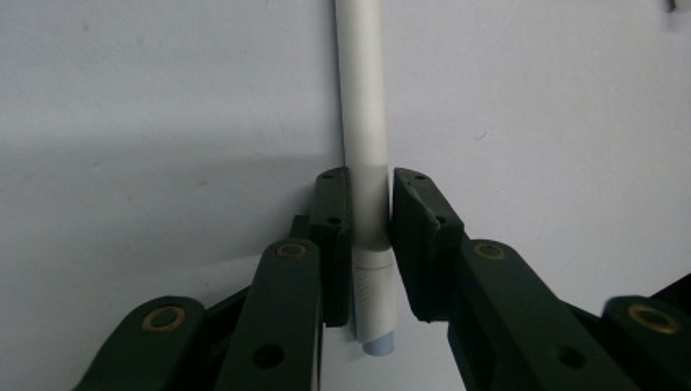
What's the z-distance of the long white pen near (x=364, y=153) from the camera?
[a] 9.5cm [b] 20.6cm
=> [a] 9.5cm
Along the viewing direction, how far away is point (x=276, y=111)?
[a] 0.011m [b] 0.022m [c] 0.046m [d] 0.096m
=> [d] 0.096m
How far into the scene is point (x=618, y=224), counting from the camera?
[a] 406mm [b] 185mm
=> [b] 185mm
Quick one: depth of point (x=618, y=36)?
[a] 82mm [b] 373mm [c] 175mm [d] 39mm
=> [c] 175mm
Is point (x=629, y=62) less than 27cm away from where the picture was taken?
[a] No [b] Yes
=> [b] Yes
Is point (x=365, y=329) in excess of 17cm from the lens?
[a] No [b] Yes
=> [a] No
